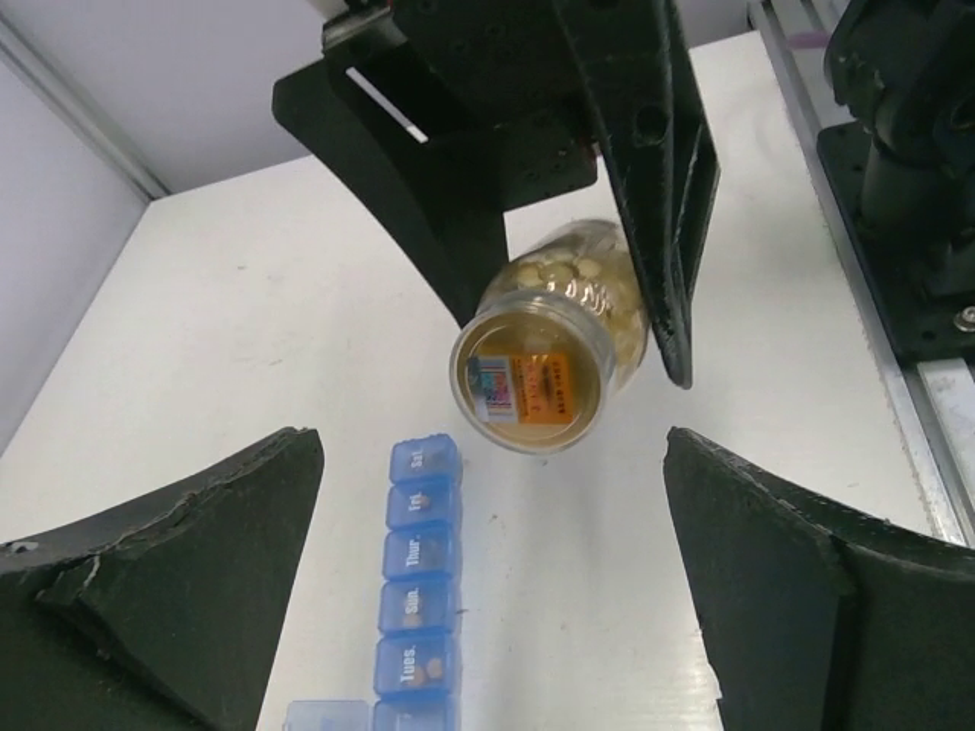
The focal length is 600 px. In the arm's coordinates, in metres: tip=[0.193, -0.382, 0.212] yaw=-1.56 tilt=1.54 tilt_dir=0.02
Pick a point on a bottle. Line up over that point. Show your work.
Bottle: at (553, 341)
Where the gripper would land: (623, 633)
Error right in the image ≈ 0.022 m (measured parallel to the ground, though from here the point appears left of the landing spot)
Error up in the image ≈ 0.013 m
Image right, in the arm's axes = (cos(yaw), sin(yaw)) = (cos(-1.56), sin(-1.56)) = (0.011, -1.000)
Image up, in the arm's axes = (-sin(yaw), cos(yaw)) = (1.000, 0.011)
Move = error right * image right + error up * image up = 0.022 * (0.011, -1.000) + 0.013 * (1.000, 0.011) = (0.013, -0.022) m
Target = tip + move = (0.193, -0.382) + (0.013, -0.022) = (0.206, -0.404) m
Distance to move = sqrt(0.013^2 + (-0.022)^2) = 0.026 m
Already lined up (within 0.02 m)? 0.026 >= 0.02, so no
